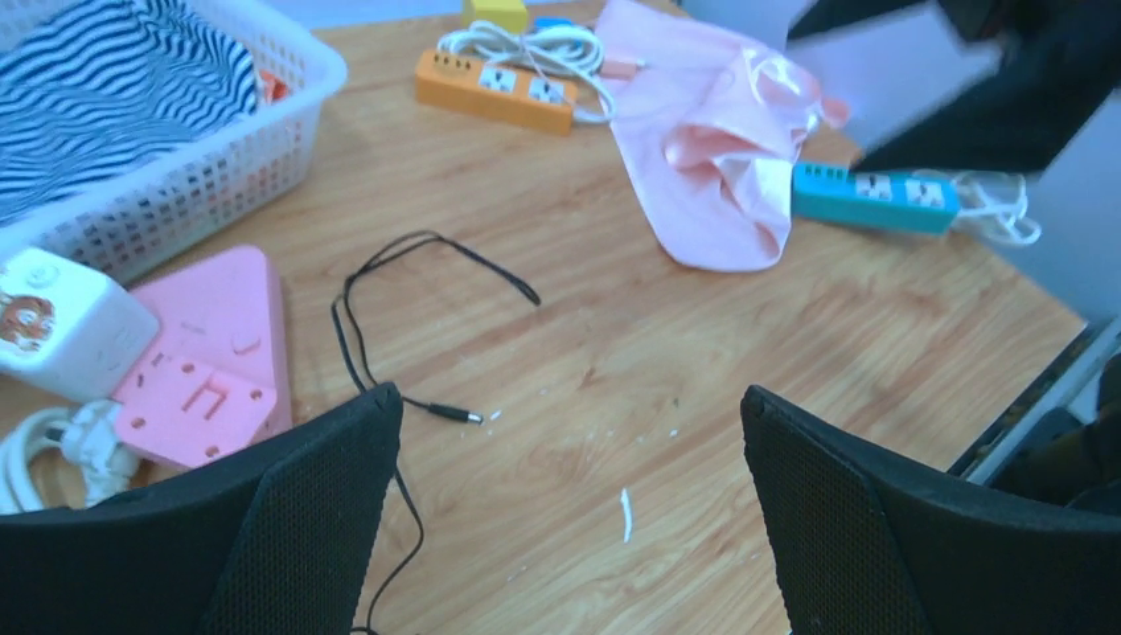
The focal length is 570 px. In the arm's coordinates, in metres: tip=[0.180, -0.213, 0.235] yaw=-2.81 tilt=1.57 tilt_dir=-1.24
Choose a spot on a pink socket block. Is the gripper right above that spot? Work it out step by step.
Pink socket block: pixel (204, 397)
Spot straight below the gripper: (487, 604)
Gap right in the image ≈ -0.163 m
Gap up in the image ≈ 0.075 m
Image right, in the arm's axes = (cos(yaw), sin(yaw)) = (cos(-2.81), sin(-2.81)) = (-0.946, -0.326)
Image up, in the arm's axes = (-sin(yaw), cos(yaw)) = (0.326, -0.946)
Move = gap right · image right + gap up · image up = -0.163 · (-0.946, -0.326) + 0.075 · (0.326, -0.946) = (0.179, -0.018) m
Target = tip + move = (0.180, -0.213) + (0.179, -0.018) = (0.359, -0.231) m
Length of the move = √(0.179² + (-0.018)²) = 0.180 m
Lined up (within 0.02 m)? 0.180 ≥ 0.02, so no
